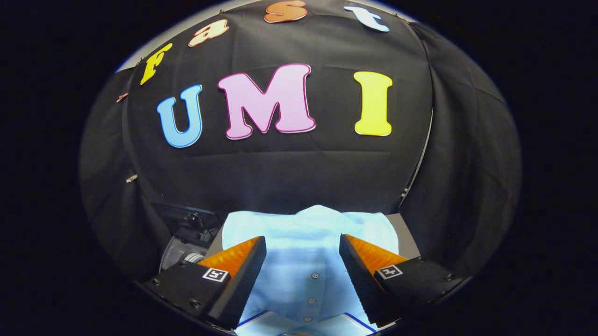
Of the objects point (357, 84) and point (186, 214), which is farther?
point (357, 84)

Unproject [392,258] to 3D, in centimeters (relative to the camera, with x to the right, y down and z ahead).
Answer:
(7.1, 7.6, 8.7)

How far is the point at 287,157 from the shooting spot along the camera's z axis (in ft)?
1.934

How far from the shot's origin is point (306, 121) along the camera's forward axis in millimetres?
518

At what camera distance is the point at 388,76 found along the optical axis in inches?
15.83

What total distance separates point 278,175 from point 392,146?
19.58 inches

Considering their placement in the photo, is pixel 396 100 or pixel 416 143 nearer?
pixel 396 100

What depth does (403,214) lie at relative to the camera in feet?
2.300

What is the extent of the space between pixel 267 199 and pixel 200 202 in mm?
434

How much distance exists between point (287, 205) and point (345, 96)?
0.583 meters

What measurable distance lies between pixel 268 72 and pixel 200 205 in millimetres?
835

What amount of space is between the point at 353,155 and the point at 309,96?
0.979 feet

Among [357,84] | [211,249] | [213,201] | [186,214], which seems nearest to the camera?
[211,249]

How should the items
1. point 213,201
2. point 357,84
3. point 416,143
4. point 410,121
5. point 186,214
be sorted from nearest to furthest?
point 186,214 → point 357,84 → point 410,121 → point 416,143 → point 213,201

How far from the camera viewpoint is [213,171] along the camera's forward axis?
2.055 ft

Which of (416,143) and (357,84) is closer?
(357,84)

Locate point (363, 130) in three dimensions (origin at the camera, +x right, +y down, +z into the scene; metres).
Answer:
(0.228, -0.191, 0.525)

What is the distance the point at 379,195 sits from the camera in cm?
68.2

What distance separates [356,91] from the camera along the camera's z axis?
1.483 ft

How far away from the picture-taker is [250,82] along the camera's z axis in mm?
442

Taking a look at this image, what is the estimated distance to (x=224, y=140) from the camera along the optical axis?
1.830ft

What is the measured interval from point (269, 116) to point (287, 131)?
96mm

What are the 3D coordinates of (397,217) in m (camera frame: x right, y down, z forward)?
(0.196, 0.103, 0.263)
